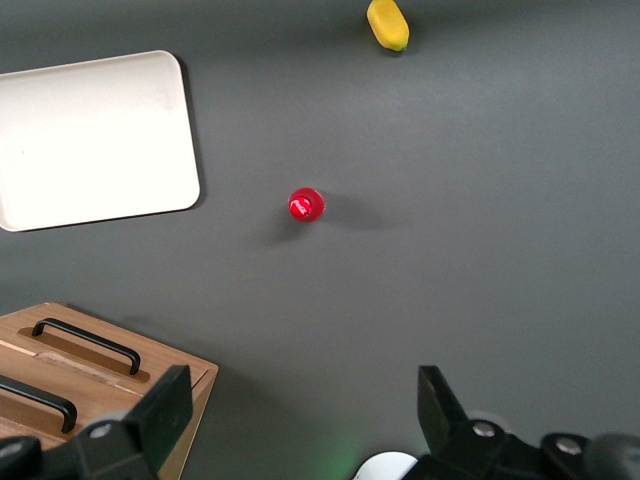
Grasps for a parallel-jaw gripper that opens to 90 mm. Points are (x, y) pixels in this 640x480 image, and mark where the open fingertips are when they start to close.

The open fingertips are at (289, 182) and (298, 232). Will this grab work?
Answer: Yes

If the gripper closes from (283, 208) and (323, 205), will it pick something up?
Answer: Yes

